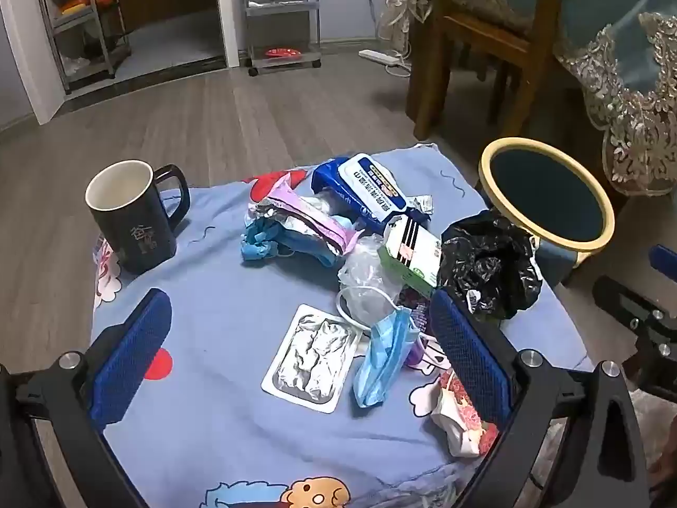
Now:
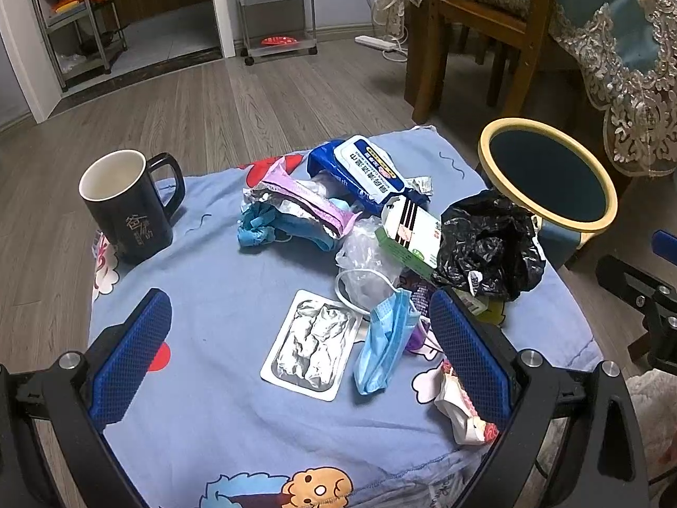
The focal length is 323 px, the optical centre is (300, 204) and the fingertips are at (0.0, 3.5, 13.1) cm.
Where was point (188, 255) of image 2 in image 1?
[191, 266]
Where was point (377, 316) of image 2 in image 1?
[378, 332]
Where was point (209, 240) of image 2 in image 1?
[212, 253]
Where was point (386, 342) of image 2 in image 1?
[386, 357]
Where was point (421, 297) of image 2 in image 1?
[420, 314]
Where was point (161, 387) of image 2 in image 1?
[161, 394]
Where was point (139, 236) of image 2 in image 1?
[143, 246]
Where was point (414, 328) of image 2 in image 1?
[413, 344]
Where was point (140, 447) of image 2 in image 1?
[140, 454]
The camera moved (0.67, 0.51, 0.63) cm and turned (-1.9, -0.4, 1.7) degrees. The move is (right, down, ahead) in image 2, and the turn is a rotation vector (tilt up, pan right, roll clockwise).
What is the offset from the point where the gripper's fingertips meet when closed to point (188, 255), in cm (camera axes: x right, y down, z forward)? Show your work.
Match in image 1: (191, 266)
Lens distortion: small
With the camera's turn undone = (191, 266) rotated by (1.9, 0.4, -1.7) degrees = (196, 258)
Shift in x = 196 - 188 = 8 px, too small to triangulate
Estimated depth ≈ 35.0 cm
Right of the camera ≈ -12.9 cm
Down from the camera ≈ 5.8 cm
Offset = (right, down, depth) - fingertips = (-12.9, 5.8, 35.0) - (0.0, 3.5, 13.1) = (-12.9, 2.3, 21.9) cm
Is that point where the fingertips would close? no
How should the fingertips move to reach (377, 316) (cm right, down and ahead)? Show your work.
Match in image 1: (378, 332)
Lens distortion: small
With the camera's turn undone = (378, 332) rotated by (1.9, 0.4, -1.7) degrees = (383, 318)
Shift in x = 383 - 377 = 6 px, too small to triangulate
Estimated depth ≈ 22.3 cm
Right of the camera ≈ 5.6 cm
Down from the camera ≈ 8.3 cm
Offset = (right, down, depth) - fingertips = (5.6, 8.3, 22.3) - (0.0, 3.5, 13.1) = (5.6, 4.8, 9.2) cm
Is that point where the fingertips would close? no
